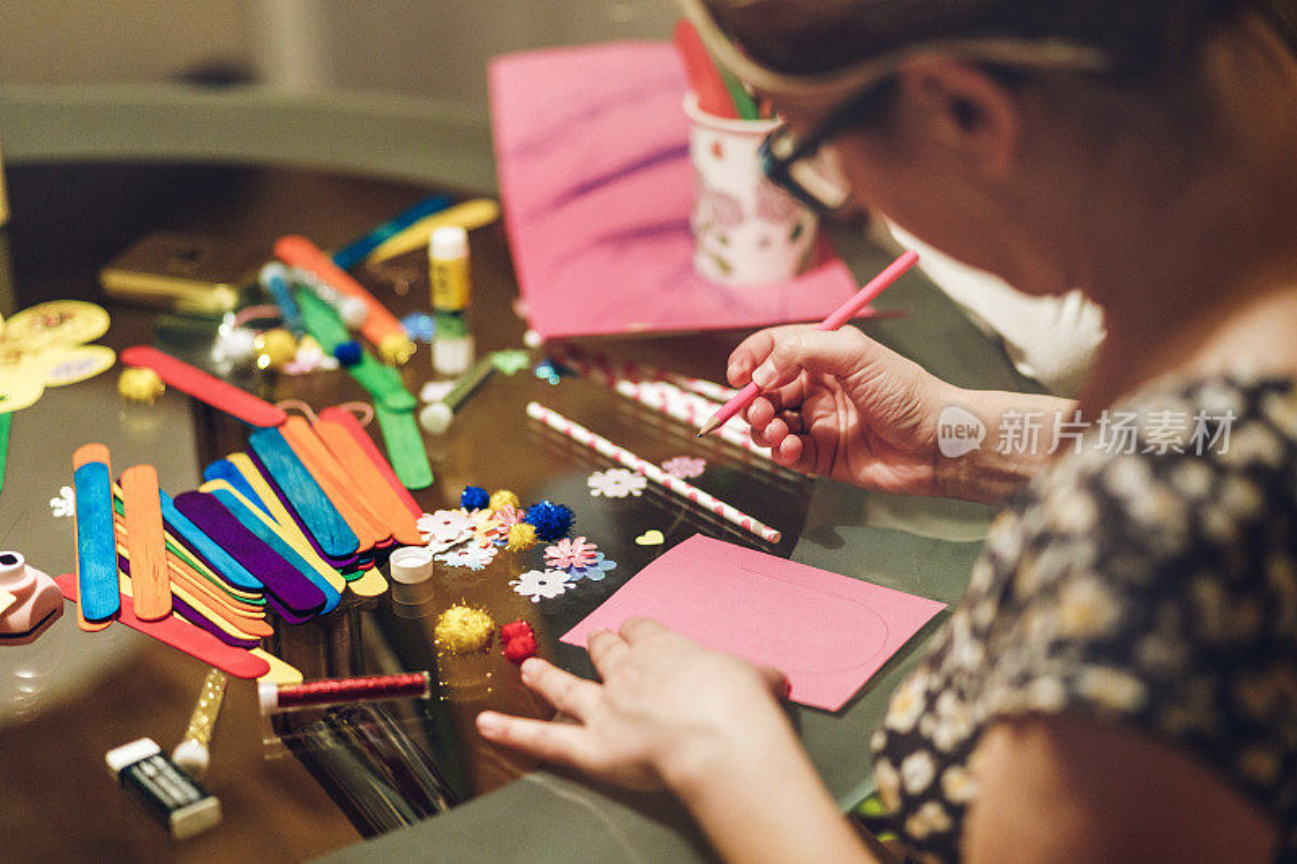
what depth is the blue craft stick at (x=96, y=542) at
In cm, please.

106.6

What's the as-the-crow-flies distance from the red craft stick at (x=182, y=637) to the blue craft stick at (x=96, y=542), in cm?

10.7

From where this photo was taken, how far away is the pink craft paper at (x=769, y=616), in cm?

101.0

what is distance of the orange craft stick at (x=146, y=543) to the camera
In cm, please.

105.7

In this picture, how far from the camera is the striped paper straw at (x=650, y=470), in cm?

116.8

Verify: pixel (x=1279, y=269) has smaller depth from the camera than the red craft stick at (x=182, y=637).

Yes

